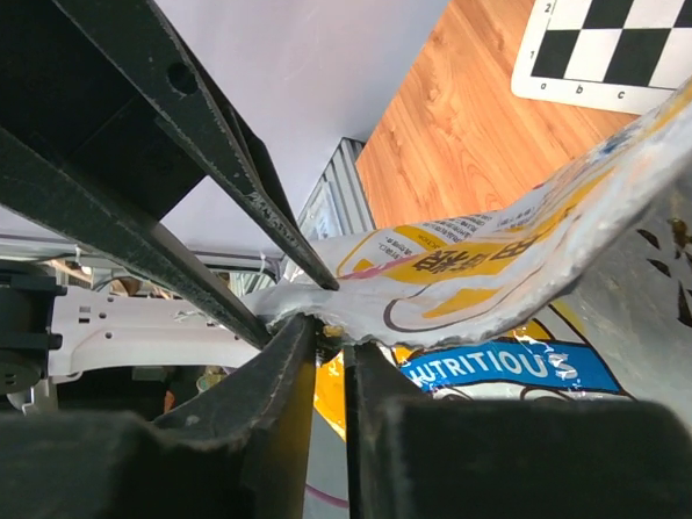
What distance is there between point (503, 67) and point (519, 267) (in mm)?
397

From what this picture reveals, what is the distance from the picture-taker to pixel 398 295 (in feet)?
0.481

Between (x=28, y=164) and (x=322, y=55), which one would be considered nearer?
(x=28, y=164)

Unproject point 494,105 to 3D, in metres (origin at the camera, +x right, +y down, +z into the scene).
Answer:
(0.138, -0.144, 0.463)

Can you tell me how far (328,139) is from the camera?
734 mm

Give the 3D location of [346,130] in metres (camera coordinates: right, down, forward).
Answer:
(0.001, -0.187, 0.727)

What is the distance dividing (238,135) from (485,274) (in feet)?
0.339

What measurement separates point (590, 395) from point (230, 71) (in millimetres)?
577

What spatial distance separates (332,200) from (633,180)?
0.686 meters

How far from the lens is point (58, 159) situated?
0.485 ft

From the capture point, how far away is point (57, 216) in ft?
0.474

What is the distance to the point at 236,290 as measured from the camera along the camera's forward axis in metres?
0.893

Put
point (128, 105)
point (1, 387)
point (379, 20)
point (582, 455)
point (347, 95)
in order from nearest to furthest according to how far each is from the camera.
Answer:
point (582, 455)
point (128, 105)
point (1, 387)
point (379, 20)
point (347, 95)

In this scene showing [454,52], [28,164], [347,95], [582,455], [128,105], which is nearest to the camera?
[582,455]

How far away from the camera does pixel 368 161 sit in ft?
2.202

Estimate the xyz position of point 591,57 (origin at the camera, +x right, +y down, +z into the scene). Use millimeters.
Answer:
(185, -152, 372)

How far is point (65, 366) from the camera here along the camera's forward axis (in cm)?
40.0

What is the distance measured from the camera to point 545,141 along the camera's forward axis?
407mm

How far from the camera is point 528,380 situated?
0.530 feet

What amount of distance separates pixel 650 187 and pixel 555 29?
0.399 meters

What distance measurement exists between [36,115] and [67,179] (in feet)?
0.075

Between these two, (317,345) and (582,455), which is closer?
(582,455)

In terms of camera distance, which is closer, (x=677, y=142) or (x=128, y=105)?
(x=677, y=142)
